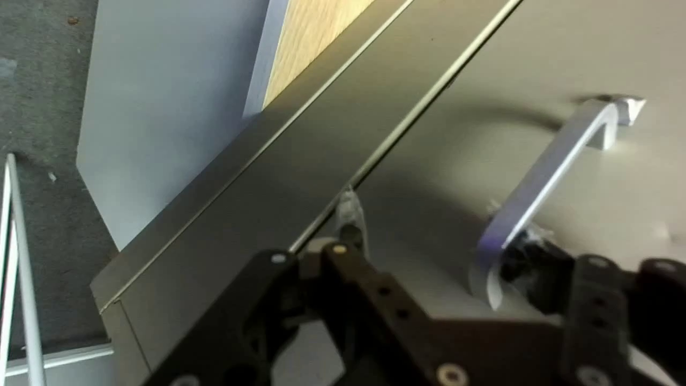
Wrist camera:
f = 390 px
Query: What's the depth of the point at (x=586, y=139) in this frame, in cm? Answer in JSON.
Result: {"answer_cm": 15}
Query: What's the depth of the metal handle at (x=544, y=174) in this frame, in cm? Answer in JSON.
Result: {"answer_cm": 14}
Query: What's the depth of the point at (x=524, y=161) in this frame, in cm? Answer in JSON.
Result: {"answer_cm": 19}
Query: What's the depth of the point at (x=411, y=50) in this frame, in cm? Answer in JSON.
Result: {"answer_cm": 28}
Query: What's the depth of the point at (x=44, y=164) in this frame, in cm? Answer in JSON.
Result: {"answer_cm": 93}
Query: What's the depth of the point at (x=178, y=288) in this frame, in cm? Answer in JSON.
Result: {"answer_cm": 23}
